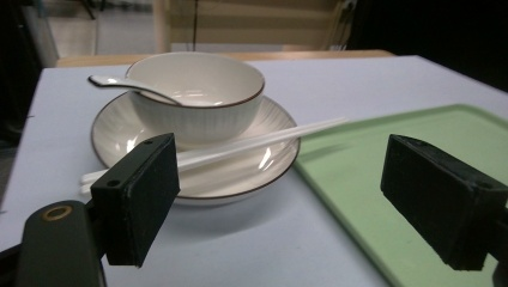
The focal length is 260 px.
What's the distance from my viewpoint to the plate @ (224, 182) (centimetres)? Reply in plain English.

About 22.4 centimetres from the camera.

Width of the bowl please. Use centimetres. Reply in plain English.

Somewhere near 9.6 centimetres.

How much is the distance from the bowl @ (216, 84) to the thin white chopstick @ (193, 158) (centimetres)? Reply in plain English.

About 9.9 centimetres, straight-line.

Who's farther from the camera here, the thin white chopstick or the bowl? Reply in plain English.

the bowl

